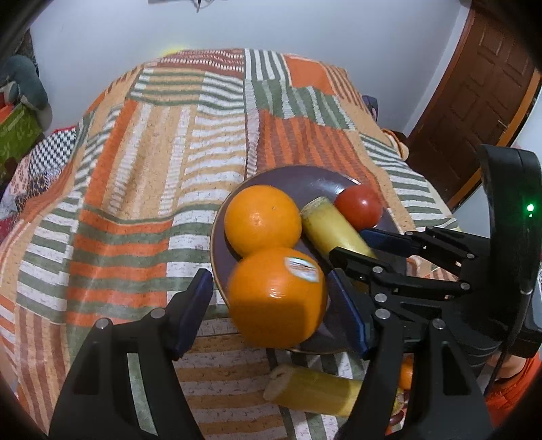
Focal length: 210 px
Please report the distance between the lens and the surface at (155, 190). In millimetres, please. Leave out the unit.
208

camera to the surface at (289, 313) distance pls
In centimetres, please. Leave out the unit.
9.1

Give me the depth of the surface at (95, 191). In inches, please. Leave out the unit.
5.8

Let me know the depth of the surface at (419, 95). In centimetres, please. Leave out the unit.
137.2

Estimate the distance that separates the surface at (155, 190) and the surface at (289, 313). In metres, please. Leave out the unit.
0.198

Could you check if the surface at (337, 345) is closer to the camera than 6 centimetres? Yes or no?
No

